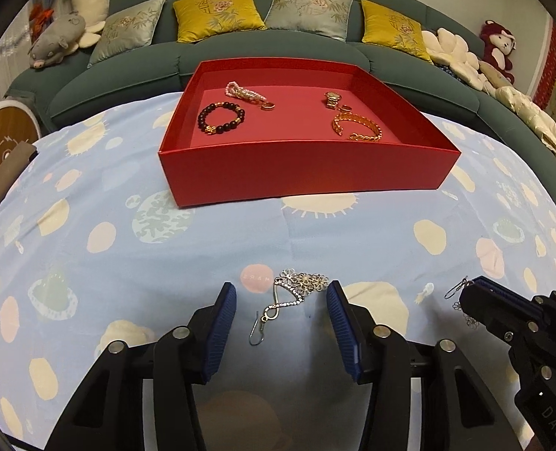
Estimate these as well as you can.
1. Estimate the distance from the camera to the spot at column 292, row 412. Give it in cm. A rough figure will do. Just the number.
9
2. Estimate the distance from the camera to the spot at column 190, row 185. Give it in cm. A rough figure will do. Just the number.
14
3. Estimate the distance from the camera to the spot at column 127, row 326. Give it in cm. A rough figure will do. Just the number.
10
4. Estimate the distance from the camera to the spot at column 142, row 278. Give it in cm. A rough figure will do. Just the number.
12
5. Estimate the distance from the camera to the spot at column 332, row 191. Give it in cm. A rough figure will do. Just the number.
17
